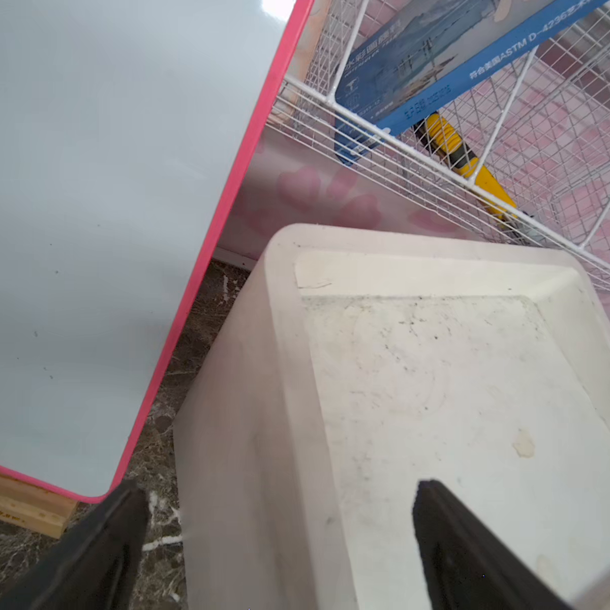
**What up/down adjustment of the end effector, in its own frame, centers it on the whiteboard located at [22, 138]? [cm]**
8.1 cm up

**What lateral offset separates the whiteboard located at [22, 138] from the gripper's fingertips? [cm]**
10.8 cm left

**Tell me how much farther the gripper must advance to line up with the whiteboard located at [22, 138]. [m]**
0.095 m

